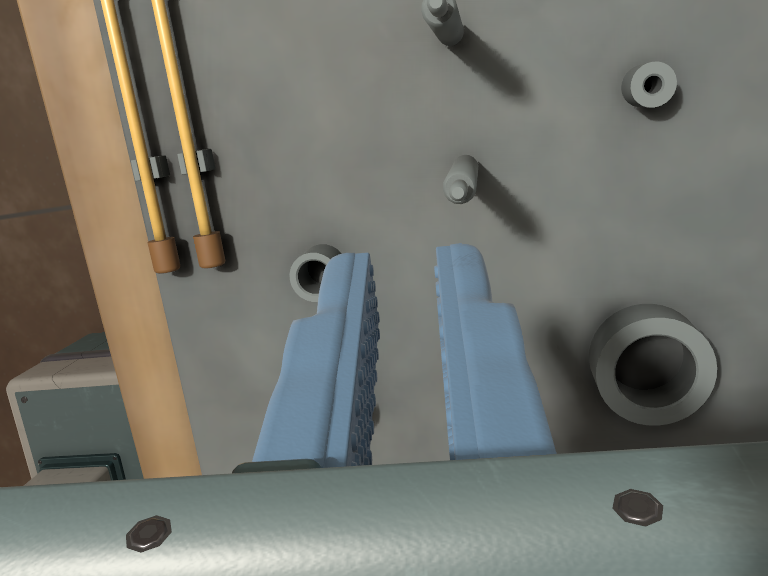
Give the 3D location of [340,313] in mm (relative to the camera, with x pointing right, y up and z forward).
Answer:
(-9, -5, 133)

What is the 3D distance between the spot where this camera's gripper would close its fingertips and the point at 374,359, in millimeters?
27

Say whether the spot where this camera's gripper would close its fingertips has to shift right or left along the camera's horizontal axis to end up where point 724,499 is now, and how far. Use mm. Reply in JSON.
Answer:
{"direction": "right", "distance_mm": 28}

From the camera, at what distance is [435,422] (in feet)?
1.16

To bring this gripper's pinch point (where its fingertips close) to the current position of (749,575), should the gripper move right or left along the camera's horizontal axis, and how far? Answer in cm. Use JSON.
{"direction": "right", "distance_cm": 2.7}

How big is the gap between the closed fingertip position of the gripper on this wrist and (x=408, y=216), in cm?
16.6

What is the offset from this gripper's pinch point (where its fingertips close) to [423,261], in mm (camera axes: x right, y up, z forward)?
(14, 12, 167)

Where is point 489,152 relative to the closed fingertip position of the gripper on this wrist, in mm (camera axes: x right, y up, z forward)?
(43, 62, 149)

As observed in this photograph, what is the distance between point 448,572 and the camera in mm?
64

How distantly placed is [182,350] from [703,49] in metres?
0.29

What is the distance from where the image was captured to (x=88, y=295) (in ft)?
4.03

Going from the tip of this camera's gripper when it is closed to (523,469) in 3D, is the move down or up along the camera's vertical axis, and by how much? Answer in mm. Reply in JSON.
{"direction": "down", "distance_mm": 20}

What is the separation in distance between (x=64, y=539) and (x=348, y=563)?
0.102 feet

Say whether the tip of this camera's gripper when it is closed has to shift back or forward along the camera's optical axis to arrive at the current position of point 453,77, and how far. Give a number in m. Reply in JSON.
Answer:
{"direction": "forward", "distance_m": 0.143}

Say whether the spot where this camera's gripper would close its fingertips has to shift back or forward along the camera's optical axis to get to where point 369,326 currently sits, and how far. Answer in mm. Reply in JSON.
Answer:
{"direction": "back", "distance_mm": 26}

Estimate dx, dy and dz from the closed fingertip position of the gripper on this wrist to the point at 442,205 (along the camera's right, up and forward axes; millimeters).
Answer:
(22, 38, 159)

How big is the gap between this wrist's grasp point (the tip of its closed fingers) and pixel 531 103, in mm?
174

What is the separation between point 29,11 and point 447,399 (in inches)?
13.00

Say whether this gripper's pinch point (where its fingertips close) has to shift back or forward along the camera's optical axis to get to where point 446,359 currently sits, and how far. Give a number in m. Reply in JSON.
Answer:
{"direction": "back", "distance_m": 0.046}

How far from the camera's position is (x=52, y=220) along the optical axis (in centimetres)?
119.9
